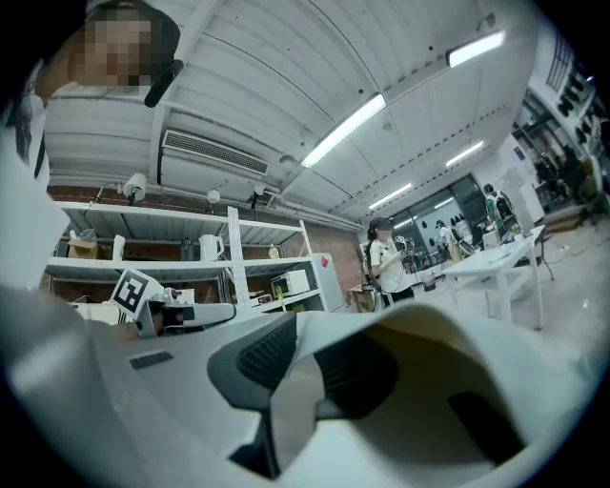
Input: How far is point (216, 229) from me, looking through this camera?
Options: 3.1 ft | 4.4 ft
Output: 4.4 ft
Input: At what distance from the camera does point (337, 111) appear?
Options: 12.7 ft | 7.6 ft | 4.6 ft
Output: 4.6 ft
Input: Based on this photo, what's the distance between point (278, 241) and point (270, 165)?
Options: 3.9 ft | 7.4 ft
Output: 3.9 ft
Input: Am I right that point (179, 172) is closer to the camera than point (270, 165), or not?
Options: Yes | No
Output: Yes
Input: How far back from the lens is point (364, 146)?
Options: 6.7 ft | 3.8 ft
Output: 6.7 ft
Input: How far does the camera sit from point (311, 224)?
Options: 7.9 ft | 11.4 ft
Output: 11.4 ft
